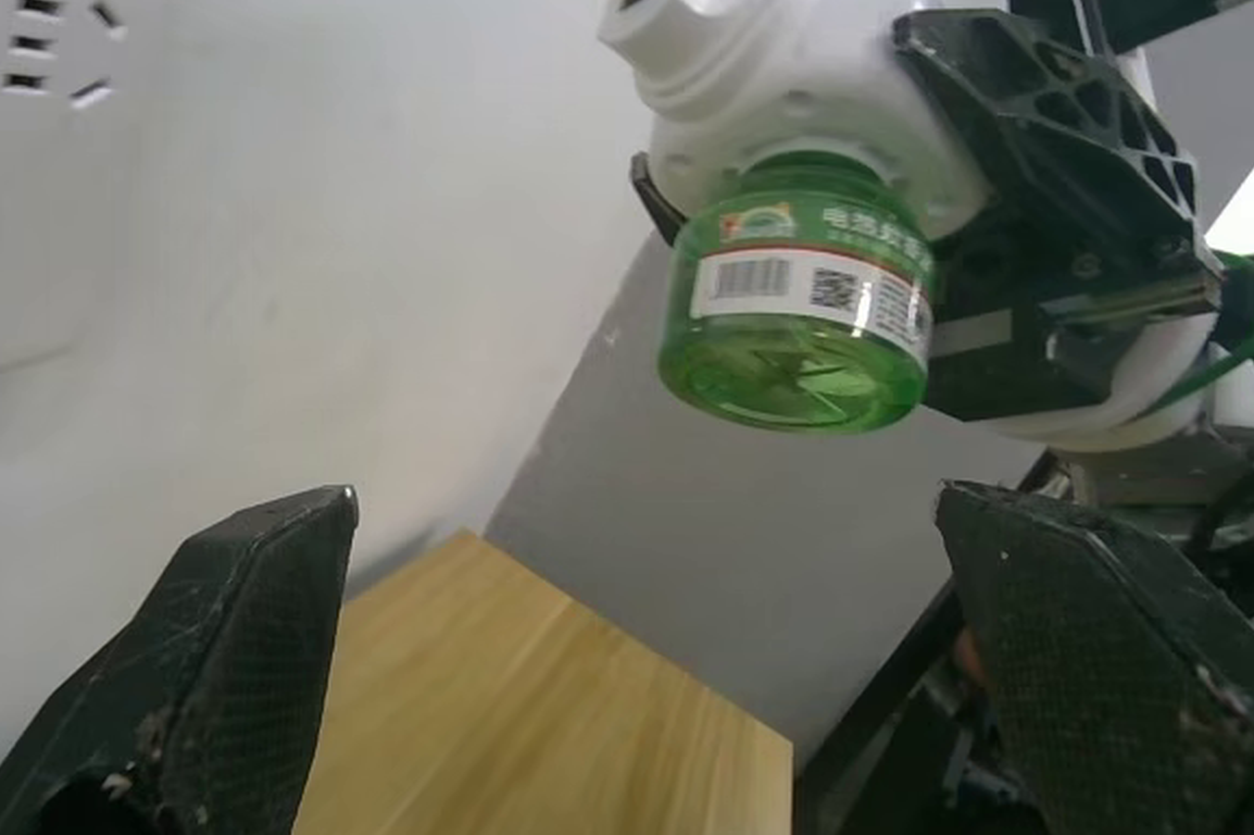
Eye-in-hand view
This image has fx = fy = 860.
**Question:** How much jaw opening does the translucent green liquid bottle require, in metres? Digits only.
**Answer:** 0.04

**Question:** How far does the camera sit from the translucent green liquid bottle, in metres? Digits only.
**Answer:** 0.12

